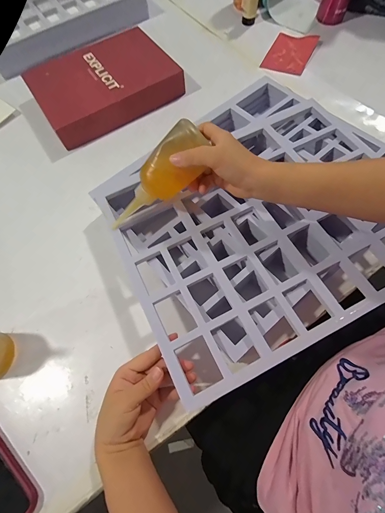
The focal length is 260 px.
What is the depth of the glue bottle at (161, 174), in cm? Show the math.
Edges: (199, 129), (113, 229)
Physical size: about 17.8 cm
Size in the image = sqrt((199 - 113)^2 + (229 - 129)^2) = 132 px
Distance = focal length * physical size / size in the image = 260 * 17.8 / 132 = 35.1 cm
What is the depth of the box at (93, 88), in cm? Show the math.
Edges: (44, 115), (167, 54)
Physical size: about 30.7 cm
Size in the image = sqrt((167 - 44)^2 + (115 - 54)^2) = 137 px
Distance = focal length * physical size / size in the image = 260 * 30.7 / 137 = 58.3 cm
